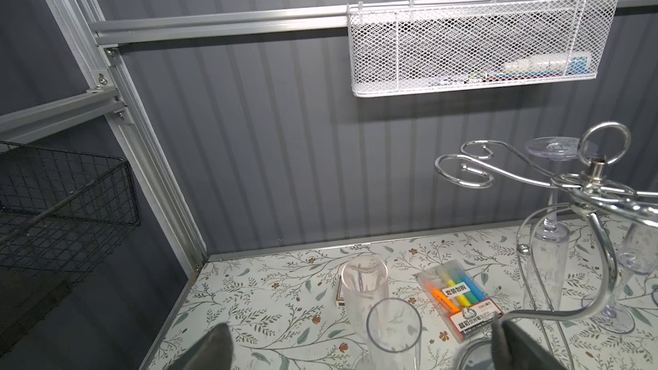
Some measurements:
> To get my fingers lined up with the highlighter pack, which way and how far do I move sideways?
7.4 in to the right.
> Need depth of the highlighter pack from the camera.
18.6 in.
